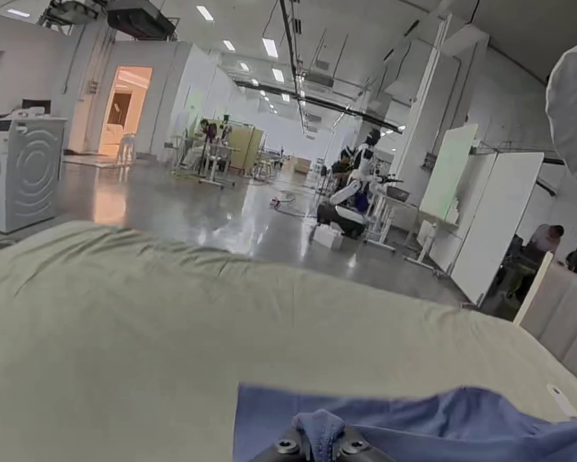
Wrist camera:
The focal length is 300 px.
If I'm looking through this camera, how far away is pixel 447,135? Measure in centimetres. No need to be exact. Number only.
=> 425
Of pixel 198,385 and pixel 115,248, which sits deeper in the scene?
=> pixel 115,248
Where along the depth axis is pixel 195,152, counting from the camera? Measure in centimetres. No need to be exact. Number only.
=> 608
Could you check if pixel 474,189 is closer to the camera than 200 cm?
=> No
